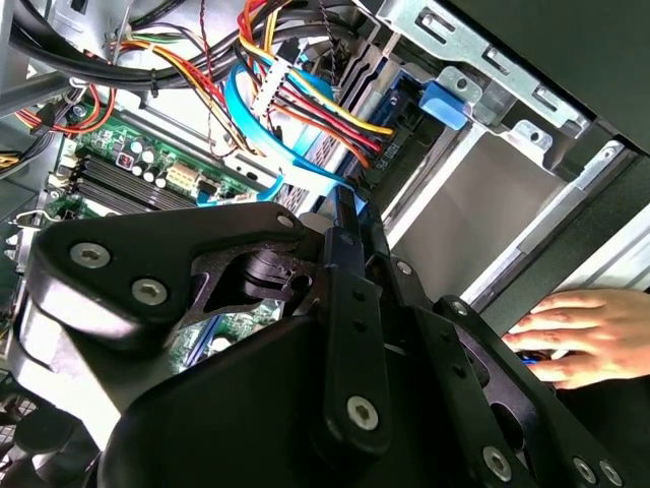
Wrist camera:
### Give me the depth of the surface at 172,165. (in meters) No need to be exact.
0.29 meters

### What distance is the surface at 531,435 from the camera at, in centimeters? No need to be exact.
9 centimeters

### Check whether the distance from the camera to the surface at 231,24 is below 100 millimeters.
No

